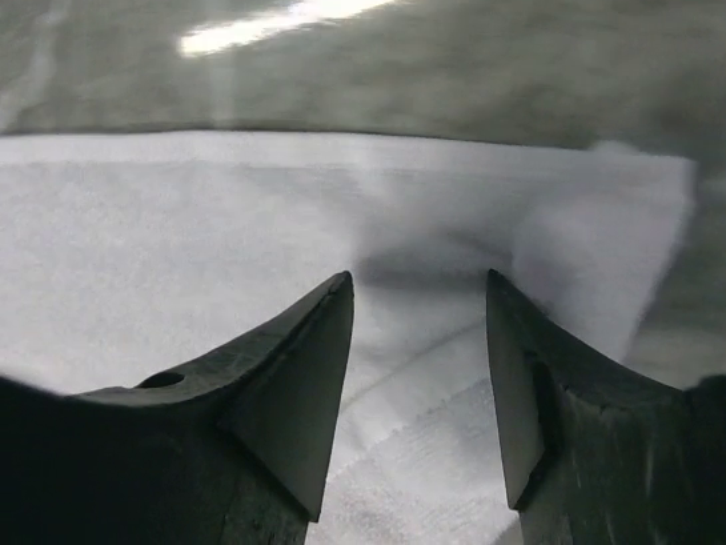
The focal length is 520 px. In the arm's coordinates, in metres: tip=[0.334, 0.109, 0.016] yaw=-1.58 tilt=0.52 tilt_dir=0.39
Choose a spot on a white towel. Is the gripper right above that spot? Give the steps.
White towel: at (152, 245)
Going straight down, the gripper lands at: (423, 277)
Error right in the image ≈ -0.093 m
Error up in the image ≈ 0.002 m
Image right, in the arm's axes = (cos(yaw), sin(yaw)) = (cos(-1.58), sin(-1.58)) = (-0.009, -1.000)
Image up, in the arm's axes = (-sin(yaw), cos(yaw)) = (1.000, -0.009)
Move = error right × image right + error up × image up = -0.093 × (-0.009, -1.000) + 0.002 × (1.000, -0.009) = (0.003, 0.093) m
New position = tip + move = (0.334, 0.109) + (0.003, 0.093) = (0.337, 0.202) m
Distance to move = √(0.003² + 0.093²) = 0.093 m
Lined up (within 0.02 m)? 0.093 ≥ 0.02, so no
